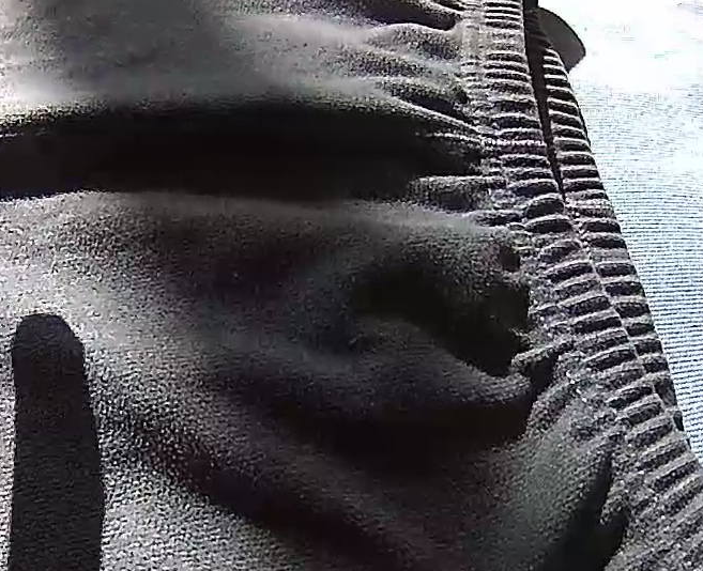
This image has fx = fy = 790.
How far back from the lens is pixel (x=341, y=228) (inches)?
6.9in
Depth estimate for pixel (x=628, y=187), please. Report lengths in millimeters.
212mm
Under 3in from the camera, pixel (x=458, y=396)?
no
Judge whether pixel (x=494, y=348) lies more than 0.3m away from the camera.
no
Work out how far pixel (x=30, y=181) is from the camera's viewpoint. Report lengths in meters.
0.175m
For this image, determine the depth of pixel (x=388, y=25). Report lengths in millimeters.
230mm
